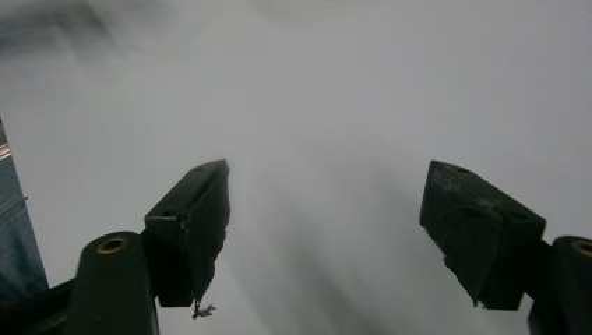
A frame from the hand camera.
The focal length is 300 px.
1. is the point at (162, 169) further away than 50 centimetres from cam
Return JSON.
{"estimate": false}
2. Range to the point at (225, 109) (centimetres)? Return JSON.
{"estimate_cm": 23.1}
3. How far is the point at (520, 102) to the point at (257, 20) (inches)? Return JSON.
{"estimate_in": 9.1}
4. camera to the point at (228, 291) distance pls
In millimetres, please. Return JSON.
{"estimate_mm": 156}
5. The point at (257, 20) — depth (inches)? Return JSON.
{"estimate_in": 11.6}
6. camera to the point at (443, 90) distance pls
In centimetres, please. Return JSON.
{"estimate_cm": 21.6}
